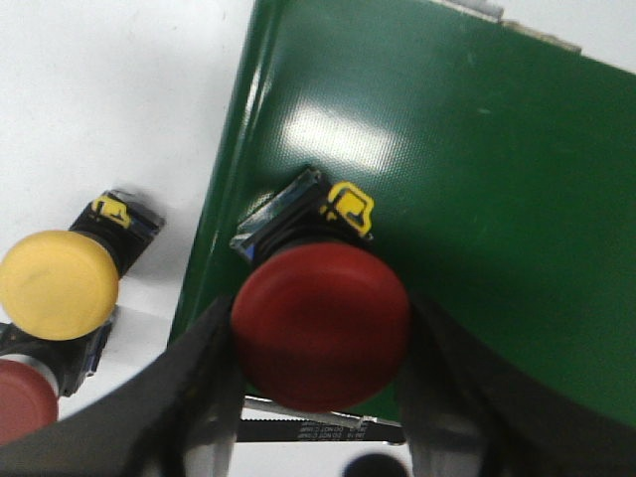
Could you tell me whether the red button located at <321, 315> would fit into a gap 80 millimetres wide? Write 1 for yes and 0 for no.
1
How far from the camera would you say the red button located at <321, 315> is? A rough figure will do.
~103 millimetres.
